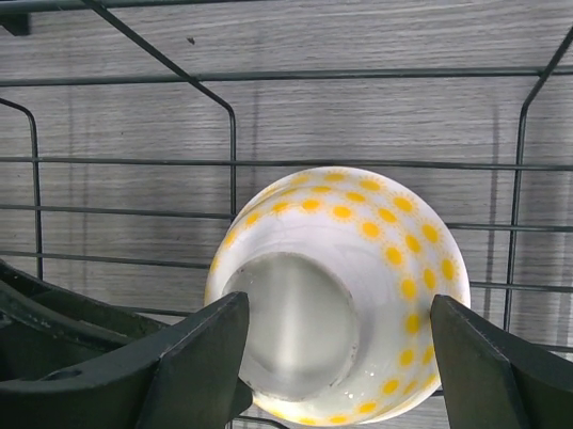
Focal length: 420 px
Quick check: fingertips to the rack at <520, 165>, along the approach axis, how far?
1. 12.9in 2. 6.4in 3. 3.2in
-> 3. 3.2in
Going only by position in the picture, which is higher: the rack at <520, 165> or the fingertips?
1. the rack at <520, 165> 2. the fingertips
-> 1. the rack at <520, 165>
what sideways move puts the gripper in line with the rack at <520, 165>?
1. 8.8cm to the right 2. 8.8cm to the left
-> 1. 8.8cm to the right
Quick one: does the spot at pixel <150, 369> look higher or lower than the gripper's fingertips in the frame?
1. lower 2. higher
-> 1. lower
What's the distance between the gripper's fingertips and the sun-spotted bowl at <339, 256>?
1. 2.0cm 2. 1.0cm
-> 1. 2.0cm
